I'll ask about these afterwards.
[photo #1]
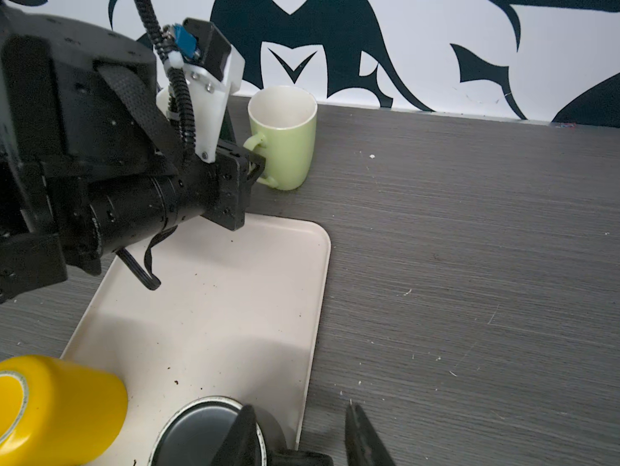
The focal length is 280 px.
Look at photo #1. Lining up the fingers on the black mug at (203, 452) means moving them 0.065 meters to the left and 0.106 meters down.
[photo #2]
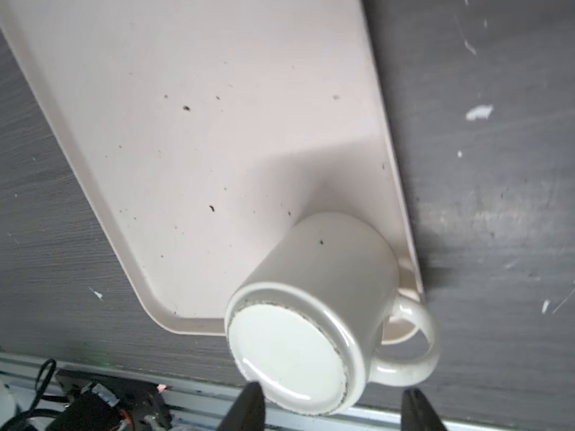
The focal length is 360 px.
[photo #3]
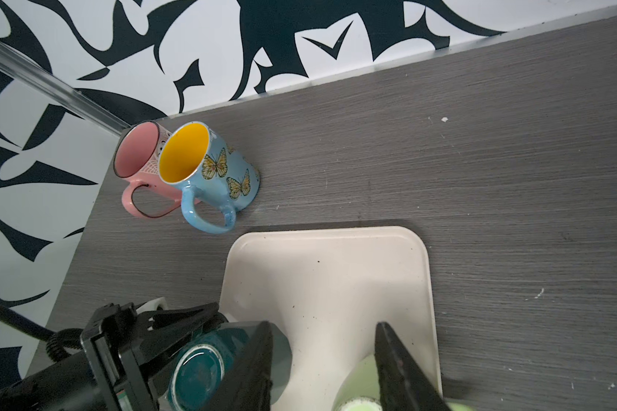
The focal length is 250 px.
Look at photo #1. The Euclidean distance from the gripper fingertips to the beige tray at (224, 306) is 0.259 meters.
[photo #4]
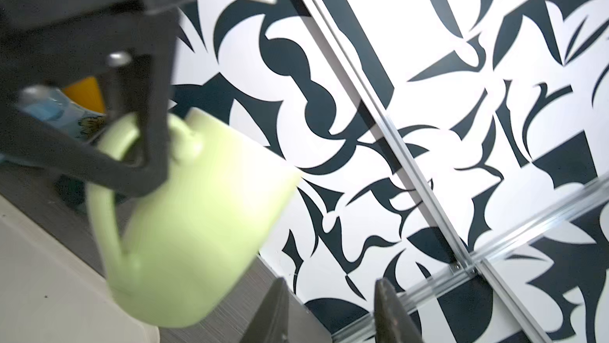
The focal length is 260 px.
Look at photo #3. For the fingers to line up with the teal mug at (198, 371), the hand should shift 0.106 meters to the left.
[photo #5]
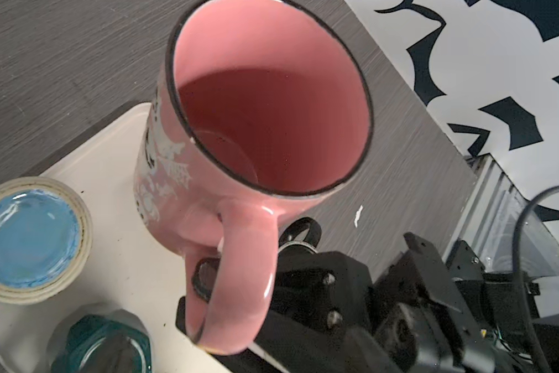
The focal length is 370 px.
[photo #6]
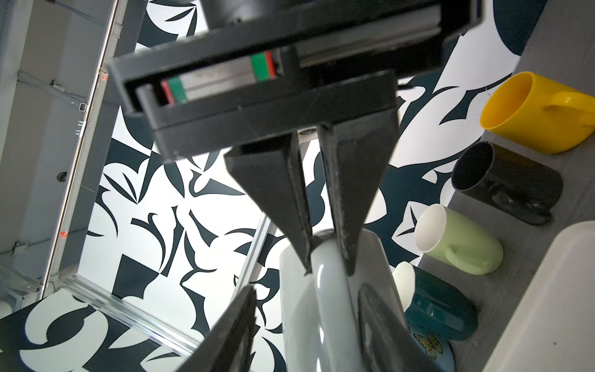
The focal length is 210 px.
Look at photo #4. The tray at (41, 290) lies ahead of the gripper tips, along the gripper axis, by 0.118 meters.
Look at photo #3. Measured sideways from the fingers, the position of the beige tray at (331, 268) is 0.012 meters to the right.
